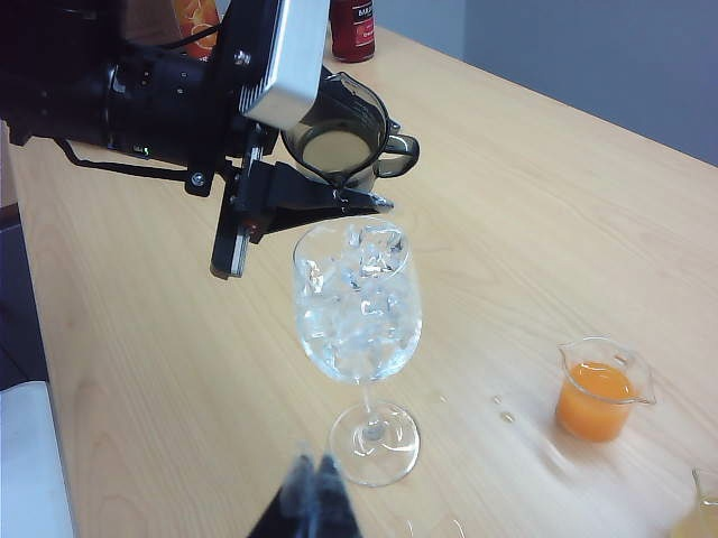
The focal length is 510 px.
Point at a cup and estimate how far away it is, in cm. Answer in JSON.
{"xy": [338, 142], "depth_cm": 28.8}
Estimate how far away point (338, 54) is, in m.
1.058
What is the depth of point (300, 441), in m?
0.417
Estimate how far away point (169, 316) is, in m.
0.536
